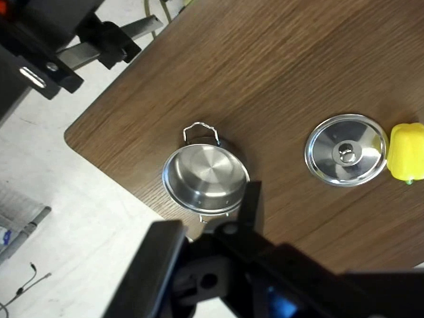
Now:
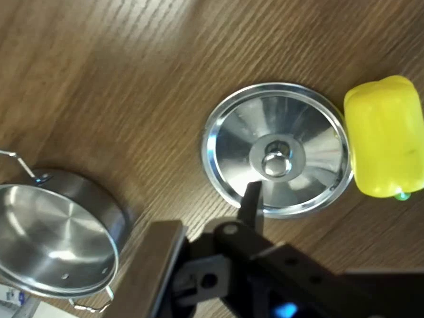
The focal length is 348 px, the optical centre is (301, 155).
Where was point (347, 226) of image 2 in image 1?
[371, 195]
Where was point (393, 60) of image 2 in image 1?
[418, 114]
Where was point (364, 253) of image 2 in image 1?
[376, 212]
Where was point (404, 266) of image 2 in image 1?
[396, 223]
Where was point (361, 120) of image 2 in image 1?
[399, 141]
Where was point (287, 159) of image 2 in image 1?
[353, 154]
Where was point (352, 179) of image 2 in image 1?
[381, 170]
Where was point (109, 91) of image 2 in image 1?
[268, 103]
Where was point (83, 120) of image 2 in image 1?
[246, 115]
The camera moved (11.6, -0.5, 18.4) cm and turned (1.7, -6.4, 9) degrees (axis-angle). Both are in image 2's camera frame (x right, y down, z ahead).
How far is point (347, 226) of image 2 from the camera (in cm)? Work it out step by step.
In image 1: (371, 195)
Lens distortion: small
With the camera's turn undone = (371, 195) rotated by (-1.7, 6.4, -9) degrees = (419, 192)
Shift in x = 419 - 347 = 72 px
Pixels from centre = 419 - 301 = 118 px
Depth = (focal length × move right - pixels from centre × move ahead) / shift = (348 × 11.6 - 118 × 18.4) / 72 = (4036.8 - 2171.2) / 72 = 1865.6 / 72 = 25.9 cm
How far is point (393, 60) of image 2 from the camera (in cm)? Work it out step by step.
In image 1: (418, 114)
Lens distortion: small
With the camera's turn undone = (418, 114) rotated by (-1.7, 6.4, -9) degrees = (455, 101)
Shift in x = 455 - 393 = 62 px
Pixels from centre = 455 - 301 = 154 px
Depth = (focal length × move right - pixels from centre × move ahead) / shift = (348 × 11.6 - 154 × 18.4) / 62 = (4036.8 - 2833.6) / 62 = 1203.2 / 62 = 19.4 cm
